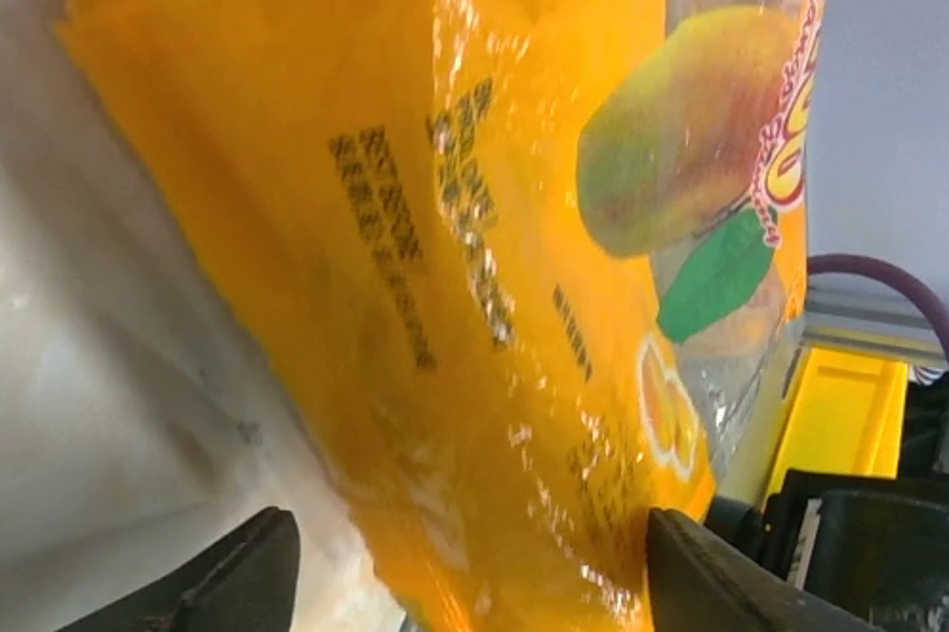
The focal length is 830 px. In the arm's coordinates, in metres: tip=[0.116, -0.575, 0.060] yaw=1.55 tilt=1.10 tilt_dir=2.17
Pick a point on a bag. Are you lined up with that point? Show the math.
Bag: pixel (412, 122)
Going straight down, the gripper lands at: (297, 471)
Error right in the picture ≈ -0.039 m, after correcting for the viewing angle (in raw pixels, the point is right of the landing spot)
Error up in the picture ≈ 0.067 m
Picture right, in the arm's axes = (cos(yaw), sin(yaw)) = (cos(1.55), sin(1.55)) = (0.021, 1.000)
Picture up, in the arm's axes = (-sin(yaw), cos(yaw)) = (-1.000, 0.021)
Move = error right · picture right + error up · picture up = -0.039 · (0.021, 1.000) + 0.067 · (-1.000, 0.021) = (-0.068, -0.038) m
Target = tip + move = (0.116, -0.575) + (-0.068, -0.038) = (0.048, -0.613) m
Distance to move = √((-0.068)² + (-0.038)²) = 0.078 m
Lined up (within 0.02 m)? 0.078 ≥ 0.02, so no
